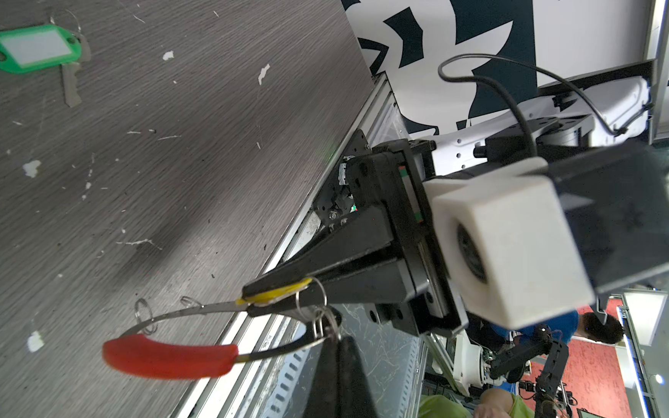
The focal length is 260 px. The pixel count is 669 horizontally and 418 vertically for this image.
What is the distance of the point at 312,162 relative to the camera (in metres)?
0.39

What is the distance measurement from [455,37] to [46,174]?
62.7 centimetres

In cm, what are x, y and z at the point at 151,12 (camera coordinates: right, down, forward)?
(-16.5, -16.6, 23.2)

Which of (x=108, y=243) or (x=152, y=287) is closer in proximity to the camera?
(x=108, y=243)

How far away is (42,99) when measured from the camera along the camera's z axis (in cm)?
17.7

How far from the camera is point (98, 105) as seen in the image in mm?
199

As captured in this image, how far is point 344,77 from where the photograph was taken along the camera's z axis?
1.562 feet

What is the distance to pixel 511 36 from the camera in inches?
18.73

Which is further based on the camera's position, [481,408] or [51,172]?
[481,408]

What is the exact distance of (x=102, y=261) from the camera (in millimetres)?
196

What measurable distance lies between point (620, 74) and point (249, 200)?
46.3cm

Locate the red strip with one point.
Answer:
[166, 357]

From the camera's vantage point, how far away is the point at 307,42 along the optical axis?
399mm

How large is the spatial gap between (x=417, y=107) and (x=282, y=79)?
408 mm

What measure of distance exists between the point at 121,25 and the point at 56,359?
24.0cm

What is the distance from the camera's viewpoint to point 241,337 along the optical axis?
279 mm

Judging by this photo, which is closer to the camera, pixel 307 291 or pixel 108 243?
pixel 307 291

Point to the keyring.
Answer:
(208, 307)

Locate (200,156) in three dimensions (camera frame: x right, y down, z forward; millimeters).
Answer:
(-134, -50, 258)
